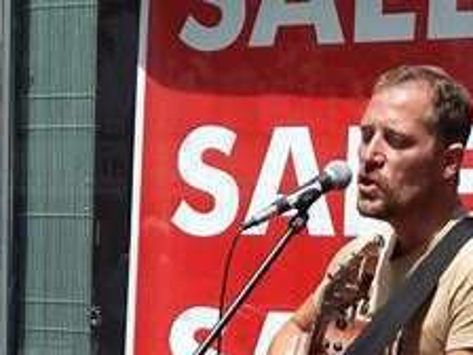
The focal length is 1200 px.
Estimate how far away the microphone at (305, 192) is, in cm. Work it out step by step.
Edge pixels: (244, 231), (348, 163)
Actual span parallel to the image plane ≈ 26.8 cm
Span in pixels = √((348 − 244)² + (231 − 163)²) = 124 px
Depth = focal length × actual span ÷ span in pixels = 1200 × 26.8 ÷ 124 = 259.4 cm
